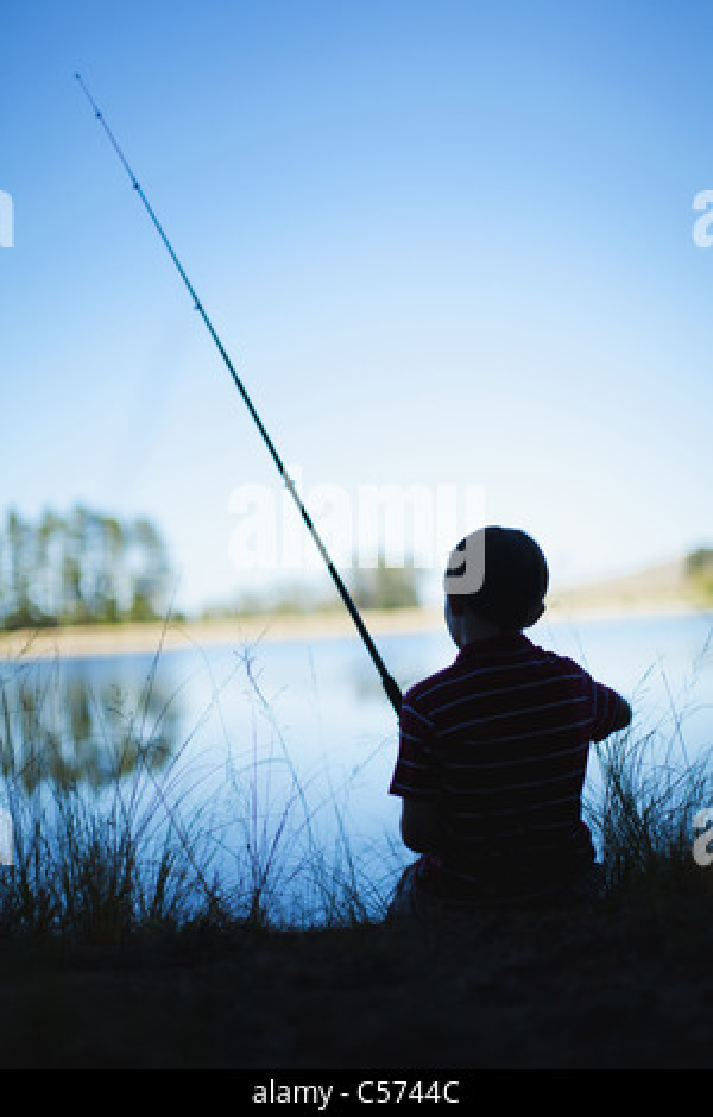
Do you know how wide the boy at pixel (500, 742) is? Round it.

38 cm, roughly.

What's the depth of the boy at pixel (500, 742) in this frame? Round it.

Close to 186 cm.

